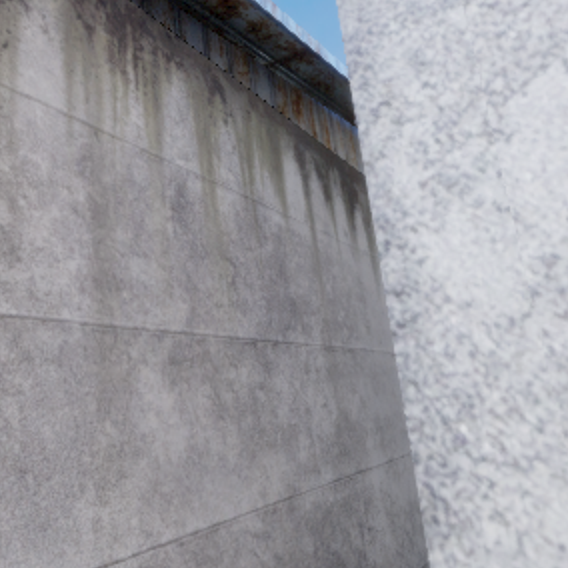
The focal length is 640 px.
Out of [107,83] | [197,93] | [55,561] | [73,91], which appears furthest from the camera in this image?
[197,93]

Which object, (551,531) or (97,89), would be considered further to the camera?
(97,89)

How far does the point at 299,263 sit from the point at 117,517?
3559 millimetres

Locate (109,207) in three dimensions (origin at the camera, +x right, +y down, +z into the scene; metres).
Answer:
(-1.19, -0.55, 4.40)

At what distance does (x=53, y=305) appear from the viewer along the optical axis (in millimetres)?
3819

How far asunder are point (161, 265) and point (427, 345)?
404cm

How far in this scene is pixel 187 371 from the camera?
15.9 ft

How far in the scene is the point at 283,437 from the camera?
5903 millimetres

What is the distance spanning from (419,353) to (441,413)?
0.09m

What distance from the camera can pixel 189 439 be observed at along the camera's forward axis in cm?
471

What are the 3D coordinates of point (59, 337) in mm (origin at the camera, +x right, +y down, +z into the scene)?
(-1300, 286, 3818)

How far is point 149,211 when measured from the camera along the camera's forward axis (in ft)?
15.7

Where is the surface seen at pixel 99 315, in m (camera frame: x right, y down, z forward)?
(-1.16, 0.17, 4.13)

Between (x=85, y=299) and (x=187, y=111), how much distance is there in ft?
7.24

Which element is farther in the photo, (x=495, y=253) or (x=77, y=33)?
(x=77, y=33)

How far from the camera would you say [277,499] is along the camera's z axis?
18.4 ft

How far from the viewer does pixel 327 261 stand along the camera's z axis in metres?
7.65

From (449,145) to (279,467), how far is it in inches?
202

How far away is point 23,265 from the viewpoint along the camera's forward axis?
3674mm

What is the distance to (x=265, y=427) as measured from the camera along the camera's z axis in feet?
18.6

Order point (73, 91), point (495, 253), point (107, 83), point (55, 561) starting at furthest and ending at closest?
1. point (107, 83)
2. point (73, 91)
3. point (55, 561)
4. point (495, 253)

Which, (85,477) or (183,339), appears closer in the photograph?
(85,477)

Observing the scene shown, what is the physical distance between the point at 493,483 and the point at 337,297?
6861 mm
